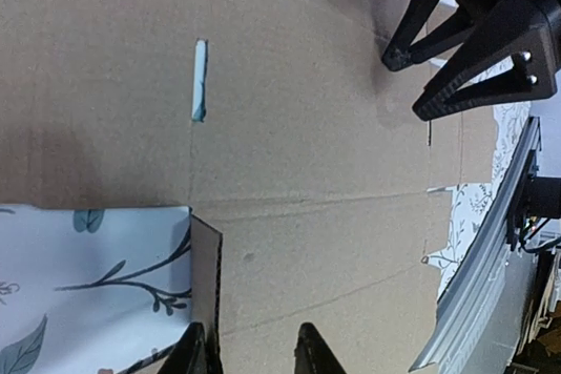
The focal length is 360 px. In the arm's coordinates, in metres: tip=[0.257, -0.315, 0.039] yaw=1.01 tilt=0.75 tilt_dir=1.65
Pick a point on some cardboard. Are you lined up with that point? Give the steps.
Cardboard: at (57, 40)
Where the gripper would land, going straight down: (204, 307)
Offset right in the image ≈ -0.047 m
Offset up in the image ≈ 0.088 m
Image right, in the arm's axes = (cos(yaw), sin(yaw)) = (cos(1.01), sin(1.01)) = (0.532, 0.847)
Image up, in the arm's axes = (-sin(yaw), cos(yaw)) = (-0.847, 0.532)
Move = offset right * image right + offset up * image up = -0.047 * (0.532, 0.847) + 0.088 * (-0.847, 0.532) = (-0.100, 0.007) m
Goal = tip + move = (0.257, -0.315) + (-0.100, 0.007) = (0.157, -0.308) m
Length of the move = sqrt((-0.100)^2 + 0.007^2) = 0.100 m
Lined up (within 0.02 m)? 0.100 >= 0.02, so no
